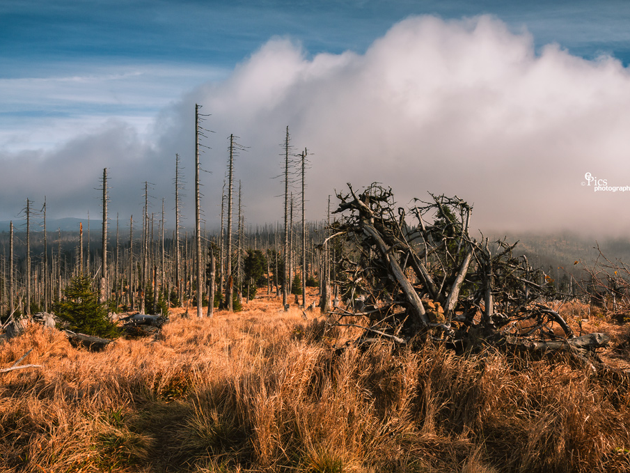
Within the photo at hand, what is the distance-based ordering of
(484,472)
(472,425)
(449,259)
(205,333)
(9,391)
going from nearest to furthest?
1. (484,472)
2. (472,425)
3. (9,391)
4. (449,259)
5. (205,333)

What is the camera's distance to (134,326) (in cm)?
1390

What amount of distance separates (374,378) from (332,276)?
43.1m

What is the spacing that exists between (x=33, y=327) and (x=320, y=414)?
32.9ft

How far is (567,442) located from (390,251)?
2932mm

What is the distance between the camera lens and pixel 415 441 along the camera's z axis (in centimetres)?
302

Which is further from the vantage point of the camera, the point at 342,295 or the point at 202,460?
the point at 342,295

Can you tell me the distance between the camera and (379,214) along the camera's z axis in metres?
5.55

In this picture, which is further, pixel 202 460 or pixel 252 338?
pixel 252 338

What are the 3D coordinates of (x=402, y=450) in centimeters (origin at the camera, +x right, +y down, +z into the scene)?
(77, 189, 291)

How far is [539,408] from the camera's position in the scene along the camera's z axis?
324 centimetres

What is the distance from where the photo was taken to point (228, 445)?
3.05 meters

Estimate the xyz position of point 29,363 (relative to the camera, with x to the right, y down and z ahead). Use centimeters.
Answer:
(-666, 296, 773)

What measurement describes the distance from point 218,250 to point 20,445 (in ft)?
130

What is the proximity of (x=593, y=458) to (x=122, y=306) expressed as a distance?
50656mm

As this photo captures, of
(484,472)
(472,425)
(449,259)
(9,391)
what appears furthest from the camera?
(449,259)

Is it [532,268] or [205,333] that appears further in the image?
[205,333]

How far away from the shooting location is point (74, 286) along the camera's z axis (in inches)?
511

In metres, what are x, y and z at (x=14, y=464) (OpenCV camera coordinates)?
(-2.50, 1.90, 2.76)

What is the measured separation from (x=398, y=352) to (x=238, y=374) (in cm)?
197

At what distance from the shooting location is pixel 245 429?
3.06m

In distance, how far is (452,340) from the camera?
4.27m

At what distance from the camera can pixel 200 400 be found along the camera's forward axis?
339 centimetres
